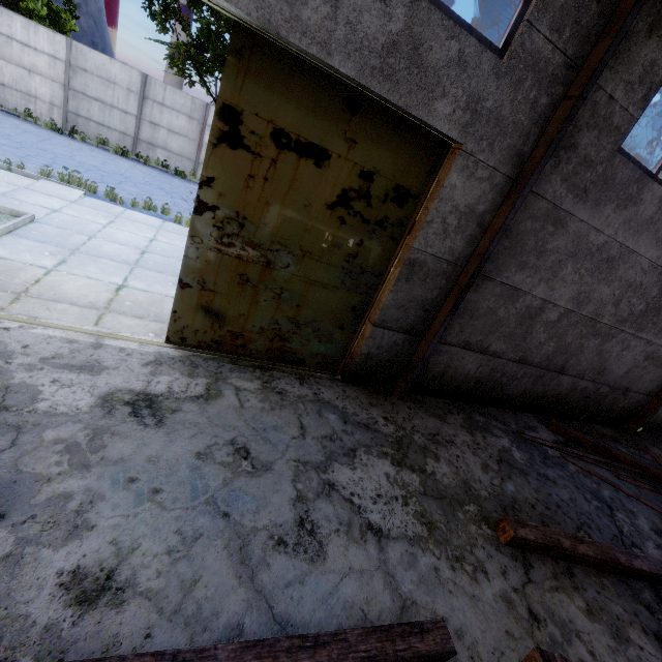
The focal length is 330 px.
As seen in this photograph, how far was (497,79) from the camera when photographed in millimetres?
3922

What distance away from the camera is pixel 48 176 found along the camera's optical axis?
9039 mm

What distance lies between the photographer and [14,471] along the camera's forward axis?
2.66 m

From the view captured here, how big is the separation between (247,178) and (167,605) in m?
4.10

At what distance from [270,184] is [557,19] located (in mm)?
3760

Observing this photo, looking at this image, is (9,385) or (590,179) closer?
(9,385)

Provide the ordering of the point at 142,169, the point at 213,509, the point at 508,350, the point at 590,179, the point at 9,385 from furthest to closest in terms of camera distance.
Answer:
1. the point at 142,169
2. the point at 508,350
3. the point at 590,179
4. the point at 9,385
5. the point at 213,509

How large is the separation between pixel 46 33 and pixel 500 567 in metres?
23.2

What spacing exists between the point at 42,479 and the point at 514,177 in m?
6.24

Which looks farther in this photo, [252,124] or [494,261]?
[494,261]

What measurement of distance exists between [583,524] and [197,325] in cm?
641

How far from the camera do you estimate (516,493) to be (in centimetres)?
494

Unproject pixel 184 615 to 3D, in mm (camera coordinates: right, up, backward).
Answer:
(-1017, -1979, -2299)

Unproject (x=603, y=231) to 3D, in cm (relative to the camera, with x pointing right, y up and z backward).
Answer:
(456, 167, -554)

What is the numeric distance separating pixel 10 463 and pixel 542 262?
7126 millimetres

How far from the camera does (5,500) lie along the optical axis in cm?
247

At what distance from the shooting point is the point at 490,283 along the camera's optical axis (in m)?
5.48

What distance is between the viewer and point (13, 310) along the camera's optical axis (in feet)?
14.2

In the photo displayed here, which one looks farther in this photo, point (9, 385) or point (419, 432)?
point (419, 432)

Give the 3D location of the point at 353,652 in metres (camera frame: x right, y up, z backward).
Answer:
(0.15, -2.22, -2.29)

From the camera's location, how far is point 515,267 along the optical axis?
214 inches

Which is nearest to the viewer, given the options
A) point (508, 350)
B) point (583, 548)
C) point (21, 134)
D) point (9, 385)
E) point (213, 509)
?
point (213, 509)

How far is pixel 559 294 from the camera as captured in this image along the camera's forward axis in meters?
6.02
